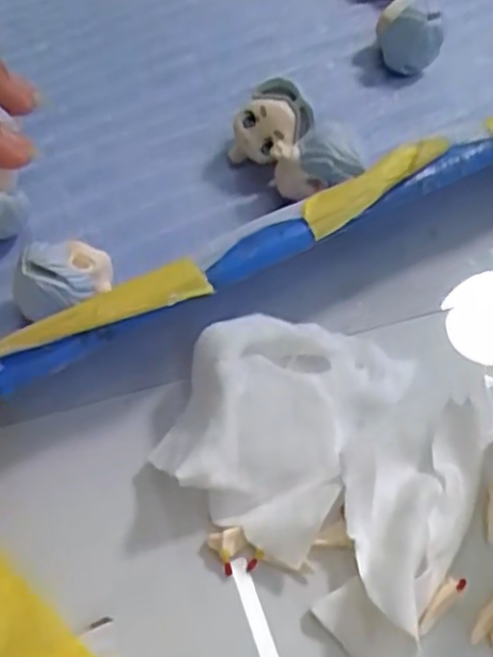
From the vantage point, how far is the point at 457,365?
21.2cm

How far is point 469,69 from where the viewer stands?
0.282 meters

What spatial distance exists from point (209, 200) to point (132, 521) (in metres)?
0.109

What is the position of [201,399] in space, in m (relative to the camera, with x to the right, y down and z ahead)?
(-0.012, 0.018, 0.178)

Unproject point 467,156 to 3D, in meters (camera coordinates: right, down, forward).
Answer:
(0.065, -0.050, 0.216)

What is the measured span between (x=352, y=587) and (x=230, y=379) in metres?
0.059

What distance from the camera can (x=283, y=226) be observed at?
0.641 feet

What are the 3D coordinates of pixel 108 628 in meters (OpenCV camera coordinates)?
(-0.033, 0.071, 0.160)

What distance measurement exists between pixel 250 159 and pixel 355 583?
0.444ft

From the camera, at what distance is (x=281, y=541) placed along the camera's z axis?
0.169 metres

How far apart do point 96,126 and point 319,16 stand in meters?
0.100

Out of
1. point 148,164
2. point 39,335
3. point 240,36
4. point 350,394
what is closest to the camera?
point 39,335

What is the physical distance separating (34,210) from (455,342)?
13.5cm

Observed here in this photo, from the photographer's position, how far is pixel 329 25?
280 mm

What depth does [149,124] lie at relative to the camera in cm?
24.8

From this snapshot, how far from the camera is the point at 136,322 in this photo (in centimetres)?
17.5

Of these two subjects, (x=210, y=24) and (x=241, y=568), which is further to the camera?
(x=210, y=24)

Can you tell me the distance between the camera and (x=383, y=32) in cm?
26.4

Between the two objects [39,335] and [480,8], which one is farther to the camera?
[480,8]

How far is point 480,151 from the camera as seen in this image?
217mm

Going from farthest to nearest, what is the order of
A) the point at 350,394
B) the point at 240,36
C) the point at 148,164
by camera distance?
the point at 240,36 → the point at 148,164 → the point at 350,394

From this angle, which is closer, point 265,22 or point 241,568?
point 241,568
